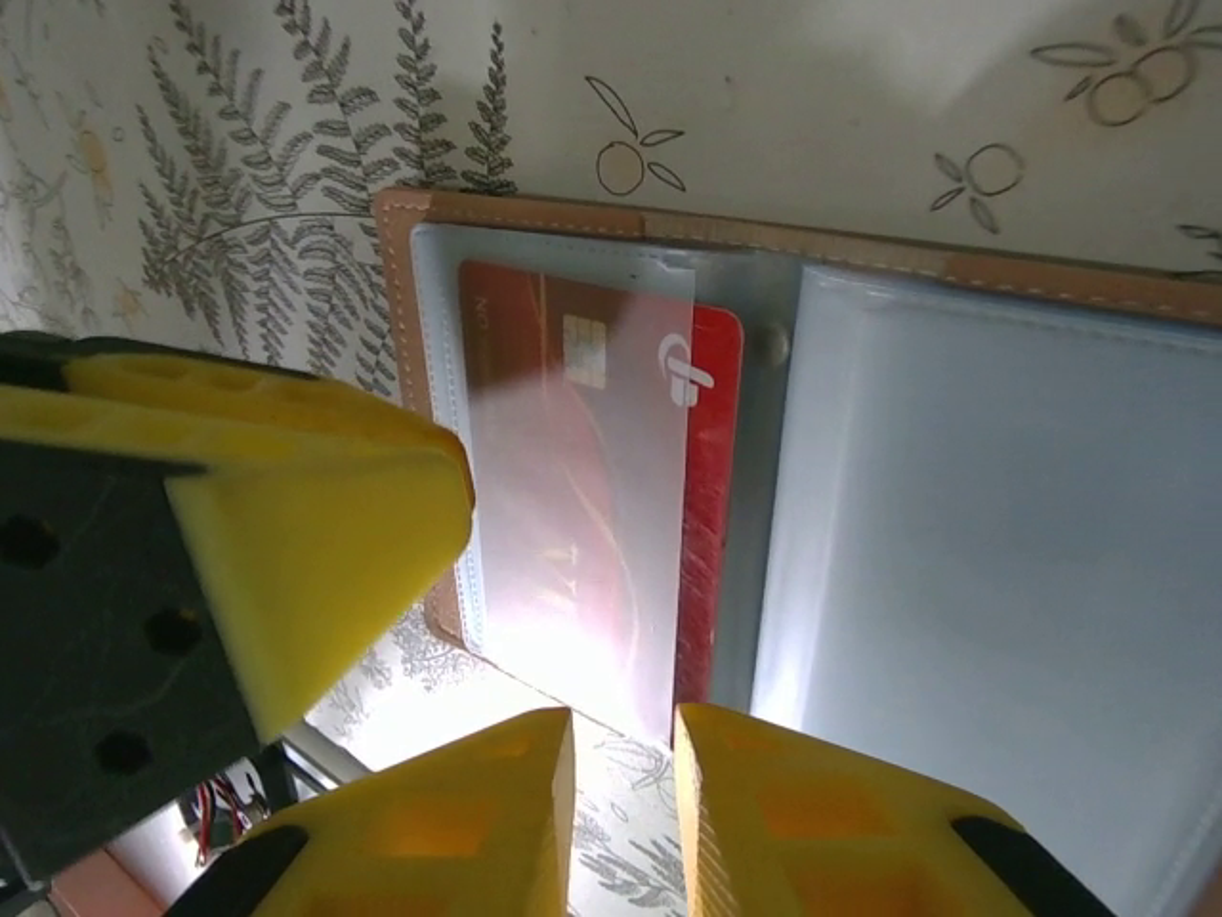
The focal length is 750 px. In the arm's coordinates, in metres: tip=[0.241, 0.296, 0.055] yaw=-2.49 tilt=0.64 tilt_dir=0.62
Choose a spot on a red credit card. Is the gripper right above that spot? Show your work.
Red credit card: at (600, 516)
Spot straight below the gripper: (749, 613)
Gap right in the picture ≈ -0.028 m
Gap up in the picture ≈ 0.010 m
Picture right, in the arm's axes = (cos(yaw), sin(yaw)) = (cos(-2.49), sin(-2.49)) = (-0.795, -0.606)
Picture up, in the arm's axes = (-sin(yaw), cos(yaw)) = (0.606, -0.795)
Move = gap right × picture right + gap up × picture up = -0.028 × (-0.795, -0.606) + 0.010 × (0.606, -0.795) = (0.028, 0.009) m
New position = tip + move = (0.241, 0.296) + (0.028, 0.009) = (0.269, 0.305) m
Distance to move = √(0.028² + 0.009²) = 0.029 m
Lined up (within 0.02 m)? 0.029 ≥ 0.02, so no
